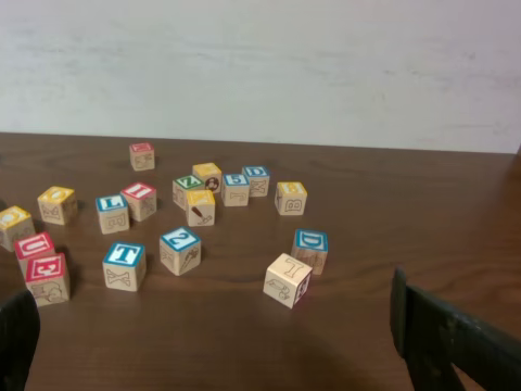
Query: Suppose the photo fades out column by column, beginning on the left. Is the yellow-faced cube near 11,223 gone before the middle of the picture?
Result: yes
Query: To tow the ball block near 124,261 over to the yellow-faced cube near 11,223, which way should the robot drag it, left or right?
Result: left
